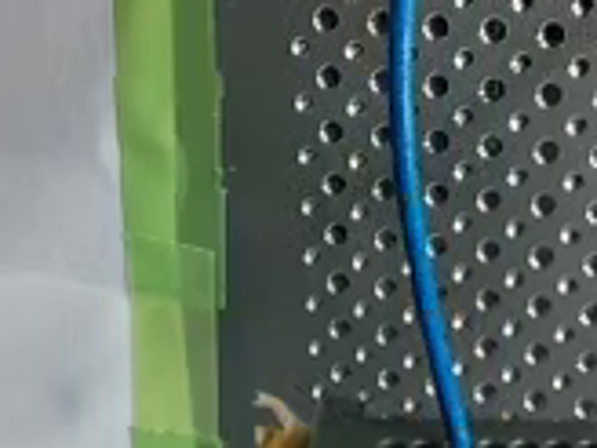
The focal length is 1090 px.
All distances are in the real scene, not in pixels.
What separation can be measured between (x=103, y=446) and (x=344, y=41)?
224 millimetres

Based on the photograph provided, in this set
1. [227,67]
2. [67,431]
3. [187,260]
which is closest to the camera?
[227,67]

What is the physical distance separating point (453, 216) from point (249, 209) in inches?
3.20

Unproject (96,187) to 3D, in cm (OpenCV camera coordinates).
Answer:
(-7.9, -1.4, 45.6)

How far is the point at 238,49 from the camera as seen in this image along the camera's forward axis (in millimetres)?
408

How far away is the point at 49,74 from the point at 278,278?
0.116 m

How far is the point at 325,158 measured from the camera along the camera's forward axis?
410mm

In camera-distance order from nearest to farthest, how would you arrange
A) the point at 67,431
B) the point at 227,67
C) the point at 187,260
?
the point at 227,67
the point at 187,260
the point at 67,431

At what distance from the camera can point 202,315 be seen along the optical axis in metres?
0.457

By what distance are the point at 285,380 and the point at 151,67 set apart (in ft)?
0.438

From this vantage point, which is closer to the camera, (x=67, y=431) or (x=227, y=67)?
(x=227, y=67)

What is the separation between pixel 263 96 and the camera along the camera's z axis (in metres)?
0.411

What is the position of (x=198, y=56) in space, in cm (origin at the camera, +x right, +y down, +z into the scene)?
(-3.5, -6.0, 41.5)

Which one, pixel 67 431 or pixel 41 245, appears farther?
pixel 67 431

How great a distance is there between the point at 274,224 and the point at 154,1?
0.090m

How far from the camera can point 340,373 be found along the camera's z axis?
17.46 inches

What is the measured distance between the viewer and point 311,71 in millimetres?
400

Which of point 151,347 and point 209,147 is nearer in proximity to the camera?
point 209,147

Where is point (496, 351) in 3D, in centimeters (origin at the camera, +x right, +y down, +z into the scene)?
(7.5, 4.9, 41.3)

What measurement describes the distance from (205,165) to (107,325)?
0.093 meters

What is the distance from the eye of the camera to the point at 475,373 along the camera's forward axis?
0.417 meters

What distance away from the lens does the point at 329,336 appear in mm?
437

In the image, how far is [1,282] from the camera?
0.495 m
